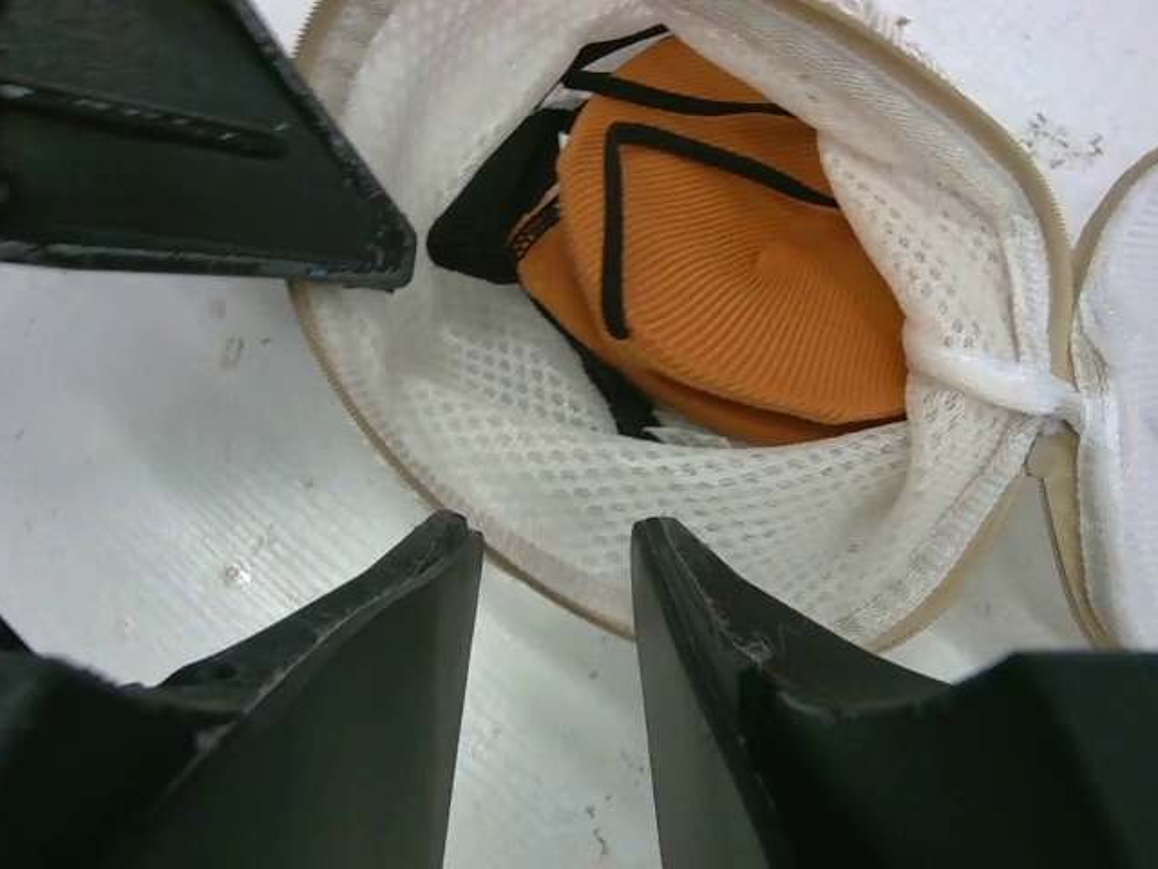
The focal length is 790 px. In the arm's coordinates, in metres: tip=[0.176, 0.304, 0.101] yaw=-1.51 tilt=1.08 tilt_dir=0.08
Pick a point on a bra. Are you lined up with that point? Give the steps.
Bra: pixel (730, 256)
Spot straight below the gripper: (555, 537)
Gap right in the picture ≈ 0.041 m
Gap up in the picture ≈ 0.066 m
Picture right, in the arm's axes = (cos(yaw), sin(yaw)) = (cos(-1.51), sin(-1.51)) = (0.061, -0.998)
Picture up, in the arm's axes = (-sin(yaw), cos(yaw)) = (0.998, 0.061)
Move = gap right × picture right + gap up × picture up = 0.041 × (0.061, -0.998) + 0.066 × (0.998, 0.061) = (0.068, -0.037) m
Goal = tip + move = (0.176, 0.304) + (0.068, -0.037) = (0.244, 0.267) m
Distance to move = √(0.068² + (-0.037)²) = 0.077 m
Lined up (within 0.02 m)? 0.077 ≥ 0.02, so no
